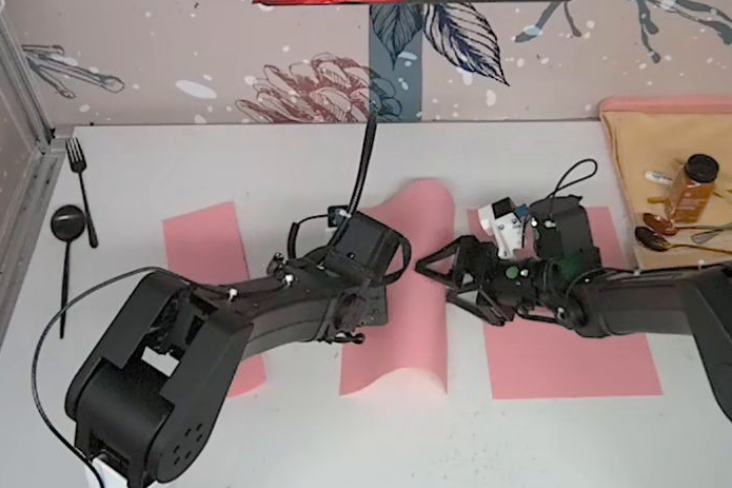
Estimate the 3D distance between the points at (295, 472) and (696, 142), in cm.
77.7
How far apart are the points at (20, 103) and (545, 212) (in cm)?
83.9
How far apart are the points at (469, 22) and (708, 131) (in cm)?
41.7
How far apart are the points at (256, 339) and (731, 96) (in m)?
1.013
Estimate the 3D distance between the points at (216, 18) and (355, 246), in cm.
49.2
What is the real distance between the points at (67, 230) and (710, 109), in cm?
101.7
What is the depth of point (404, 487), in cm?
87.4
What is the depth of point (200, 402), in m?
0.528
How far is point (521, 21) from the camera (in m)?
1.156
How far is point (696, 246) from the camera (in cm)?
107.2
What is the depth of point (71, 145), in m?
1.205
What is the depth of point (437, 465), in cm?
88.6
